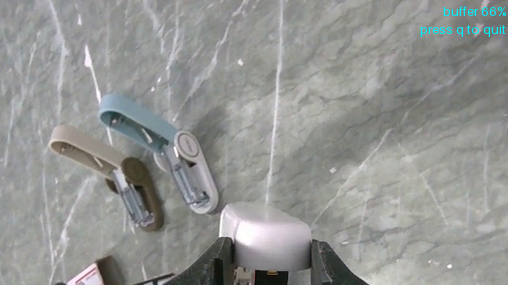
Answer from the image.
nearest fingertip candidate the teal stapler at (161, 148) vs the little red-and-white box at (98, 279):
The teal stapler.
